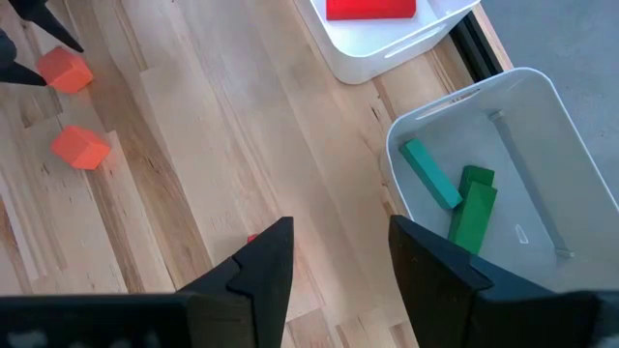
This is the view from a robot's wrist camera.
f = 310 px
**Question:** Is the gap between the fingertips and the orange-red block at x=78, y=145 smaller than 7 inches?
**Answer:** No.

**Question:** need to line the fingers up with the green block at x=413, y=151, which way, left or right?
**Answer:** Right.

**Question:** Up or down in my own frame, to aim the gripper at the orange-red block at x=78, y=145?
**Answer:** Down.

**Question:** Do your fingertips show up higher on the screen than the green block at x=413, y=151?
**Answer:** No.

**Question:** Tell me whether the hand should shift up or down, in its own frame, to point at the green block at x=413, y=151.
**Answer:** Down.

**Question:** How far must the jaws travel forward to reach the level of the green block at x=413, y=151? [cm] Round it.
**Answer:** 19 centimetres.

